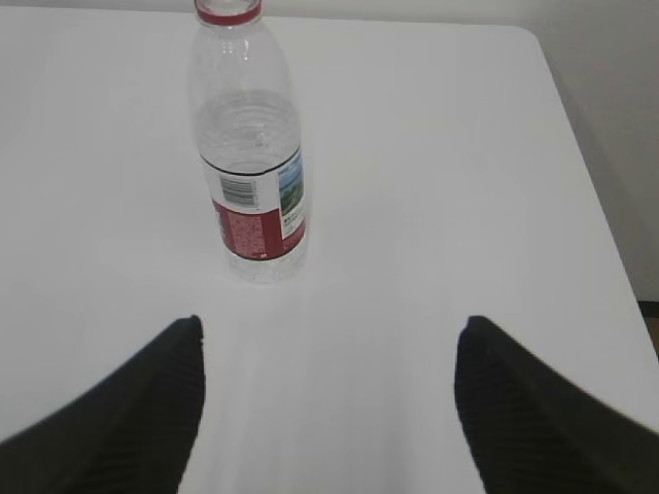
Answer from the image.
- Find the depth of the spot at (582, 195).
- 45.6 cm
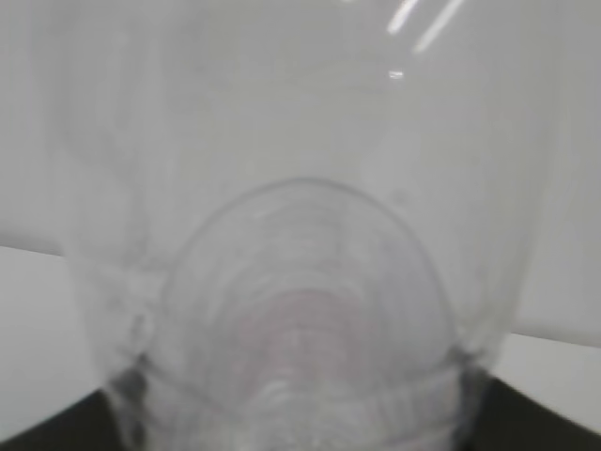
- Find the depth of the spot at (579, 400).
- 34.0 cm
